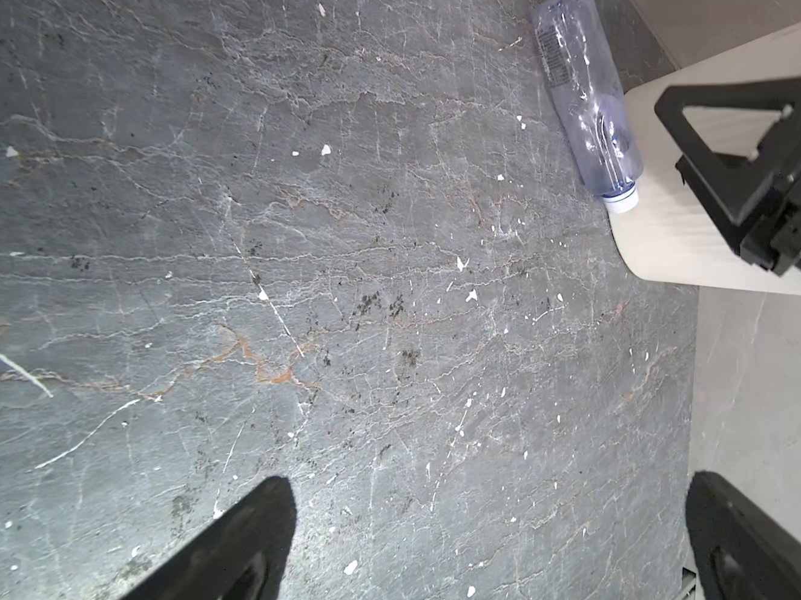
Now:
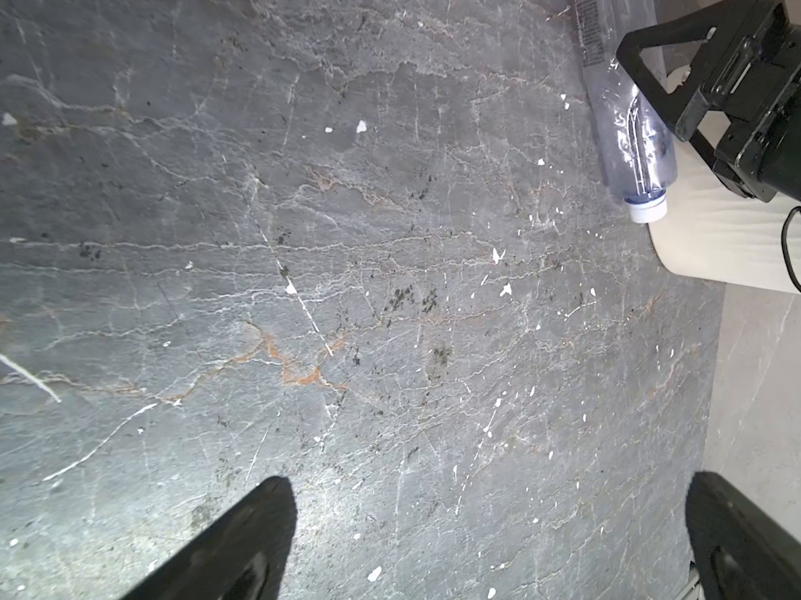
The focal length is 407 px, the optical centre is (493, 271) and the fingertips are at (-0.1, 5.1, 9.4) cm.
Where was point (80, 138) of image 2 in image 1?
[72, 166]
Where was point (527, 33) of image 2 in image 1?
[481, 63]
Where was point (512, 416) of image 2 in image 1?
[484, 416]
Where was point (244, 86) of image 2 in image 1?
[218, 117]
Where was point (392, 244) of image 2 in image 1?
[358, 254]
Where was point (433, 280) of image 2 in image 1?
[399, 286]
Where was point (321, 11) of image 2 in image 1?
[286, 51]
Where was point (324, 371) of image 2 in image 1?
[296, 371]
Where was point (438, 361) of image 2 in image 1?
[406, 363]
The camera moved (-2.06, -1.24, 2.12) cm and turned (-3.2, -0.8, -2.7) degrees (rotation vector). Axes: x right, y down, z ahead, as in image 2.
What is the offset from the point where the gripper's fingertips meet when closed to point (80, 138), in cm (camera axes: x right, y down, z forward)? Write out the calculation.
Match in image 1: (72, 166)
Lens distortion: small
With the camera's turn undone = (72, 166) rotated by (3.2, 0.8, 2.7) degrees = (82, 123)
Disparity in y = 123 − 138 = -15 px
Pixels from centre = 123 − 271 = -148 px
Depth = (focal length × move down − pixels from centre × move ahead) ÷ disparity = (407 × (-1.24) − (-148) × 2.12) ÷ (-15) = (-504.68 − (-313.76)) ÷ (-15) = -190.92 ÷ (-15) = 12.7 cm
Right of the camera ≈ -12.9 cm
Down from the camera ≈ -3.9 cm
From the fingertips = (right, down, depth) − fingertips = (-12.9, -3.9, 12.7) − (-0.1, 5.1, 9.4) = (-12.8, -9.0, 3.3) cm
Between the fingers? no
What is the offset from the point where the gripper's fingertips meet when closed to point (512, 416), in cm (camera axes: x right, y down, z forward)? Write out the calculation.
Match in image 1: (484, 416)
Lens distortion: small
With the camera's turn undone = (484, 416) rotated by (3.2, 0.8, 2.7) degrees = (484, 390)
Disparity in x = 484 − 512 = -28 px
Pixels from centre = 484 − 493 = -9 px
Depth = (focal length × move right − pixels from centre × move ahead) ÷ disparity = (407 × (-2.06) − (-9) × 2.12) ÷ (-28) = (-838.42 − (-19.08)) ÷ (-28) = -819.34 ÷ (-28) = 29.3 cm
Right of the camera ≈ 1.4 cm
Down from the camera ≈ 9.8 cm
From the fingertips = (right, down, depth) − fingertips = (1.4, 9.8, 29.3) − (-0.1, 5.1, 9.4) = (1.5, 4.7, 19.9) cm
Between the fingers? no
